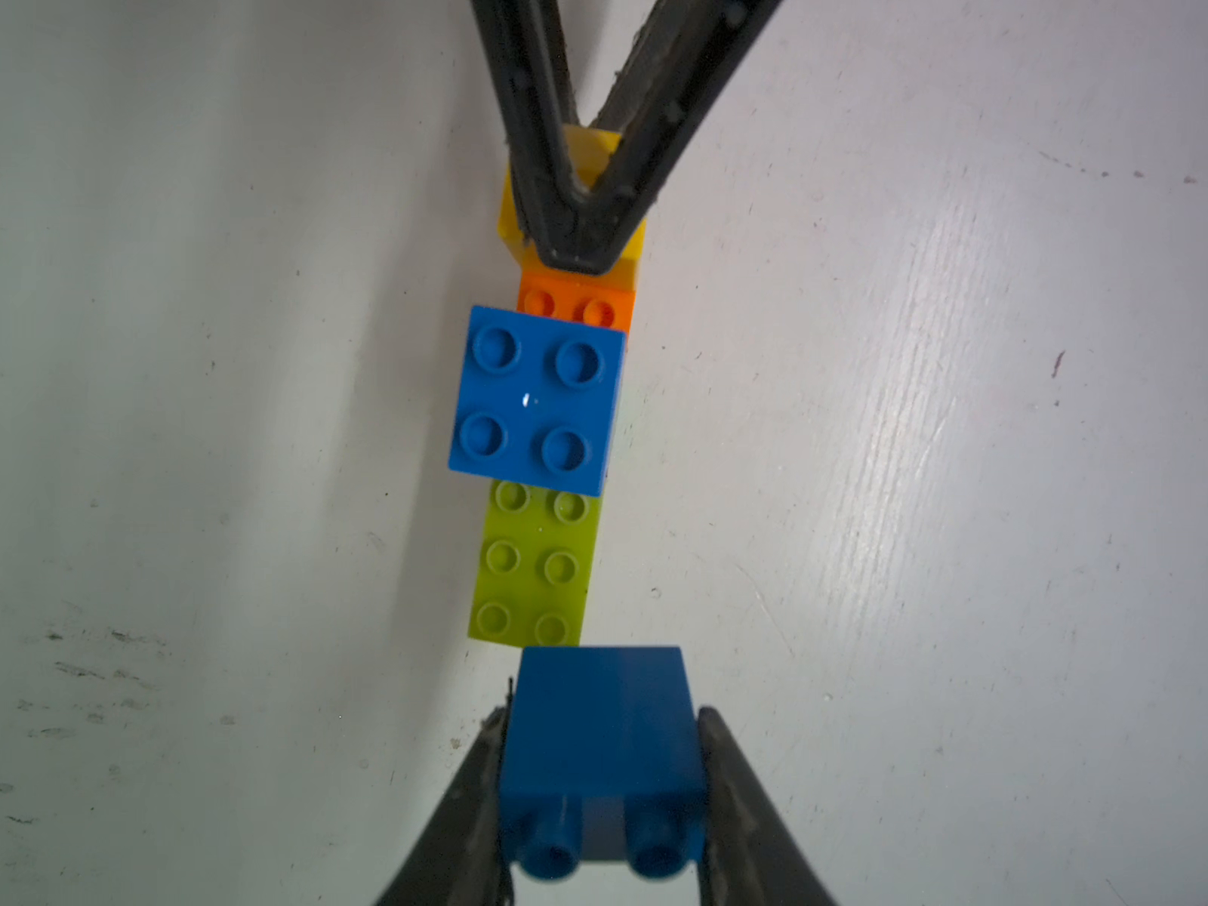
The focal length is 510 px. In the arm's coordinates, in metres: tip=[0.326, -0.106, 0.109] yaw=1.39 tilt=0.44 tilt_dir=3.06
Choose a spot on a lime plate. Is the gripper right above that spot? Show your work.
Lime plate: at (535, 565)
Spot straight below the gripper: (607, 734)
Error right in the image ≈ -0.021 m
Error up in the image ≈ 0.019 m
Image right, in the arm's axes = (cos(yaw), sin(yaw)) = (cos(1.39), sin(1.39)) = (0.180, 0.984)
Image up, in the arm's axes = (-sin(yaw), cos(yaw)) = (-0.984, 0.180)
Move = error right × image right + error up × image up = -0.021 × (0.180, 0.984) + 0.019 × (-0.984, 0.180) = (-0.022, -0.017) m
Goal = tip + move = (0.326, -0.106) + (-0.022, -0.017) = (0.304, -0.123) m
Distance to move = √((-0.022)² + (-0.017)²) = 0.028 m
Lined up (within 0.02 m)? 0.028 ≥ 0.02, so no
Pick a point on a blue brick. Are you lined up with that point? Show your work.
Blue brick: at (600, 753)
Spot straight below the gripper: (607, 734)
Error right in the image ≈ 0.000 m
Error up in the image ≈ 0.006 m (measured parallel to the ground, though from here the point appears below the landing spot)
Image right, in the arm's axes = (cos(yaw), sin(yaw)) = (cos(1.39), sin(1.39)) = (0.180, 0.984)
Image up, in the arm's axes = (-sin(yaw), cos(yaw)) = (-0.984, 0.180)
Move = error right × image right + error up × image up = 0.000 × (0.180, 0.984) + 0.006 × (-0.984, 0.180) = (-0.006, 0.001) m
Goal = tip + move = (0.326, -0.106) + (-0.006, 0.001) = (0.320, -0.105) m
Distance to move = √((-0.006)² + 0.001²) = 0.006 m
Lined up (within 0.02 m)? 0.006 < 0.02, so yes
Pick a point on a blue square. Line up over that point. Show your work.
Blue square: at (538, 400)
Spot straight below the gripper: (607, 734)
Error right in the image ≈ -0.016 m
Error up in the image ≈ 0.059 m
Image right, in the arm's axes = (cos(yaw), sin(yaw)) = (cos(1.39), sin(1.39)) = (0.180, 0.984)
Image up, in the arm's axes = (-sin(yaw), cos(yaw)) = (-0.984, 0.180)
Move = error right × image right + error up × image up = -0.016 × (0.180, 0.984) + 0.059 × (-0.984, 0.180) = (-0.061, -0.005) m
Goal = tip + move = (0.326, -0.106) + (-0.061, -0.005) = (0.265, -0.111) m
Distance to move = √((-0.061)² + (-0.005)²) = 0.061 m
Lined up before moving (within 0.02 m)? 0.061 ≥ 0.02, so no
